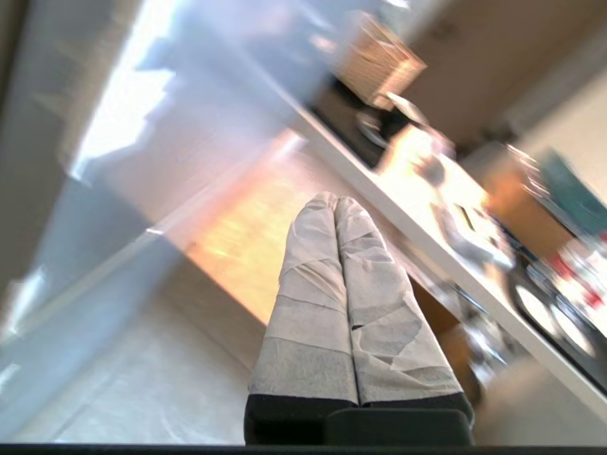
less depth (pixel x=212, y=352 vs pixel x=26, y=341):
pixel x=26, y=341
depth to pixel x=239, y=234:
1.80 m
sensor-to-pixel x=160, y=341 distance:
1.29 m
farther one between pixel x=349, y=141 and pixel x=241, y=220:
pixel x=241, y=220
